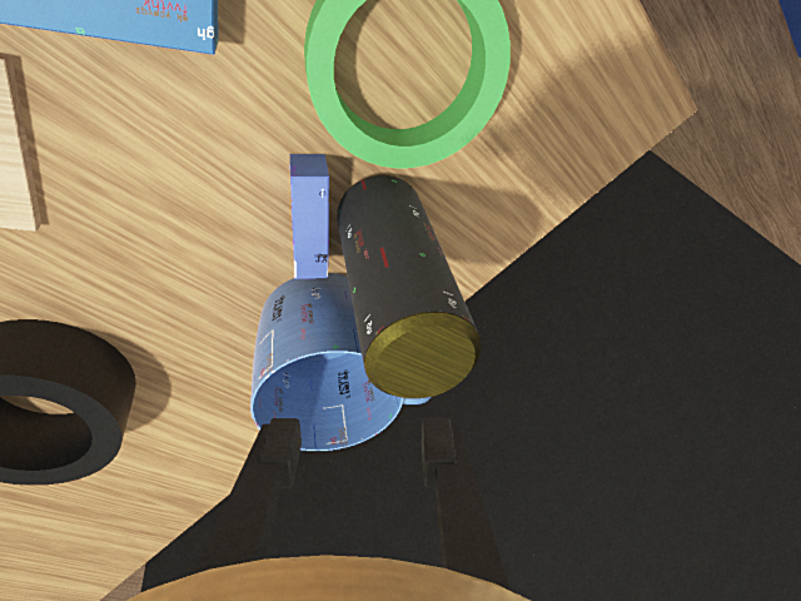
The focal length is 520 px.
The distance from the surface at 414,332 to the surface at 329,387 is 7.3 inches.
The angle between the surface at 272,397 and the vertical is 2 deg.
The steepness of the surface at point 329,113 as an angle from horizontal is 0 deg.
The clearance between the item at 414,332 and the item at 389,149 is 0.5 inches.
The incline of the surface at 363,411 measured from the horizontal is 89 deg.
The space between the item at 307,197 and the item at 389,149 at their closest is 0.6 inches.
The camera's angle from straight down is 41 deg.
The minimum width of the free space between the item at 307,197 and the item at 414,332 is 0.3 inches.
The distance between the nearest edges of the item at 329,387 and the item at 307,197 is 0.5 inches.
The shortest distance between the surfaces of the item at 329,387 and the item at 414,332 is 0.9 inches.
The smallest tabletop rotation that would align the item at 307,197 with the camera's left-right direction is 85 deg.
